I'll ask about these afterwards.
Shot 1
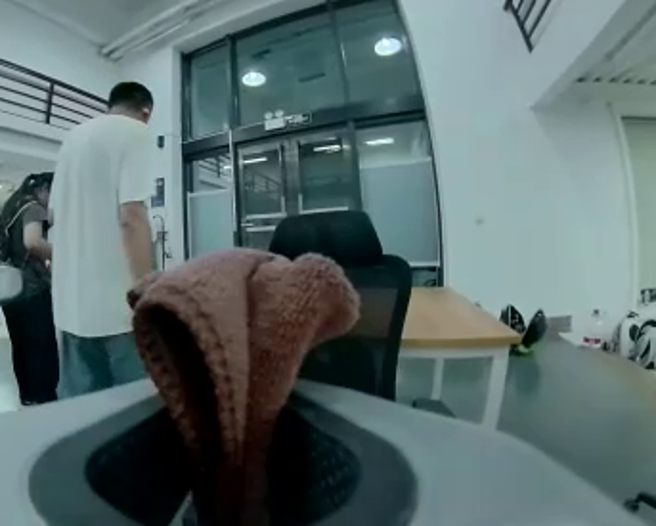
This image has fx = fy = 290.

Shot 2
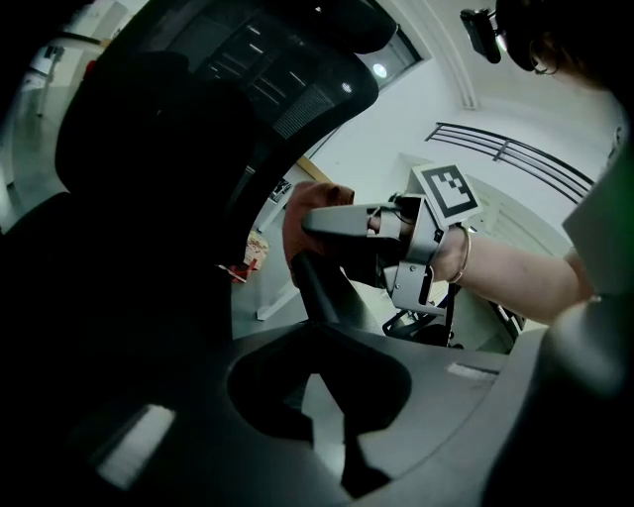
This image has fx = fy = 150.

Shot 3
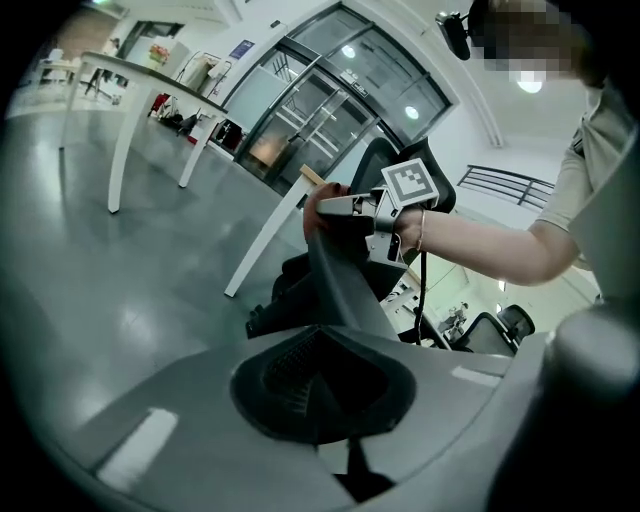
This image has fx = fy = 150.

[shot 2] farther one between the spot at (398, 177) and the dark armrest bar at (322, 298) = spot at (398, 177)
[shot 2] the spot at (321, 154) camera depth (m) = 2.37
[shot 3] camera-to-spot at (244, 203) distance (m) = 1.66
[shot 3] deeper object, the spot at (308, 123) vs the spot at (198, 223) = spot at (308, 123)
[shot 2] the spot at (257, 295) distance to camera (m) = 0.88
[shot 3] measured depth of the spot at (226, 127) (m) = 2.33
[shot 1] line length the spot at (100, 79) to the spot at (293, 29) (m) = 3.32
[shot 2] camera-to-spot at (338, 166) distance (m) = 2.54
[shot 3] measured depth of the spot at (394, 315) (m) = 3.13
